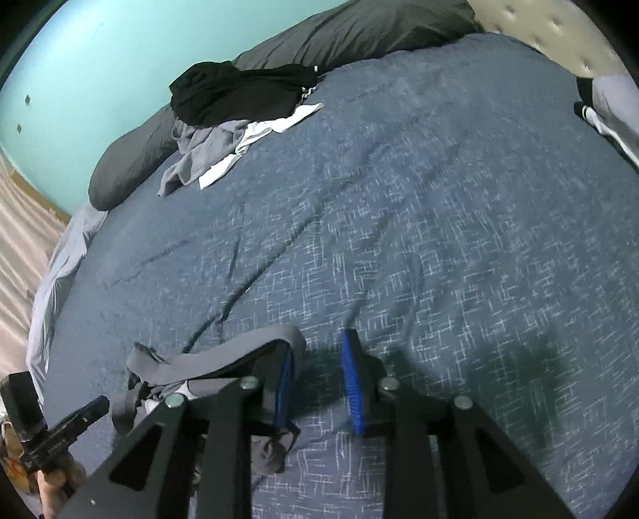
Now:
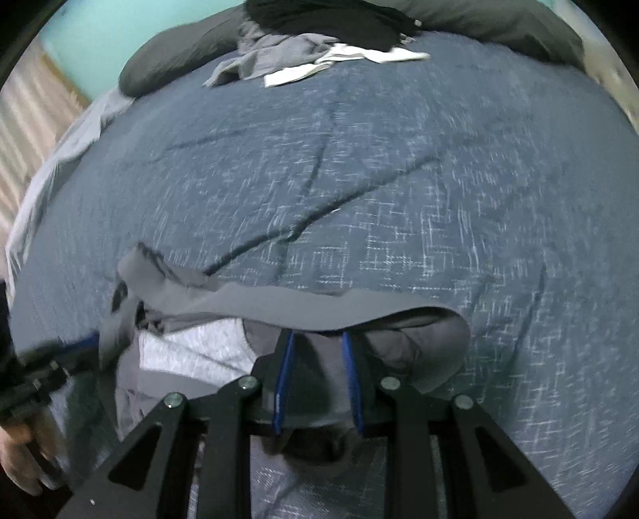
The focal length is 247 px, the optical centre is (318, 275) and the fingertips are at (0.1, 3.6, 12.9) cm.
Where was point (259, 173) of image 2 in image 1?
[201, 275]
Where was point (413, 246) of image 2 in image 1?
[297, 299]
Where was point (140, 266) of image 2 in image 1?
[140, 358]
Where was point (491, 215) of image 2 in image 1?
[364, 245]
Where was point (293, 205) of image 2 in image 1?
[220, 295]
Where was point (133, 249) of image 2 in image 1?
[133, 348]
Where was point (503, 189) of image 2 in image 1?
[374, 216]
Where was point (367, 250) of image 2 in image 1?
[267, 313]
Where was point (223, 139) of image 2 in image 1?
[177, 250]
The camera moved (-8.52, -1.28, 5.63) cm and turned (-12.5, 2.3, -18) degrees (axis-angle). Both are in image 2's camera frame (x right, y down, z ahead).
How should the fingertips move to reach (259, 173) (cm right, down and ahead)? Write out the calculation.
Match in image 1: (201, 275)
Lens distortion: too large to triangulate
Depth ≈ 20.6 cm
Right of the camera ≈ -5.4 cm
Down from the camera ≈ -9.2 cm
Offset = (right, down, depth) - fingertips = (-5.4, -9.2, 20.6) - (0.1, 3.6, 12.9) = (-5.5, -12.8, 7.7) cm
If I closed now, would that point be between the fingertips? no
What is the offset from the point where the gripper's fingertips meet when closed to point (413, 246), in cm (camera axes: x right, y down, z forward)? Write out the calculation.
Match in image 1: (297, 299)
Lens distortion: small
With the camera's turn undone = (297, 299) rotated by (12.5, -2.3, 18) degrees = (289, 236)
Shift in x = 289 - 413 = -124 px
Pixels from centre = 289 - 318 = -29 px
Depth = (focal length · move right - pixels from centre · move ahead) / shift = (247 · (-8.52) - (-29) · 5.63) / (-124) = (-2104.44 - (-163.27)) / (-124) = -1941.17 / (-124) = 15.7 cm
Right of the camera ≈ 6.4 cm
Down from the camera ≈ -1.9 cm
Offset = (right, down, depth) - fingertips = (6.4, -1.9, 15.7) - (0.1, 3.6, 12.9) = (6.3, -5.5, 2.8) cm
If I closed now, would that point be between the fingertips? no
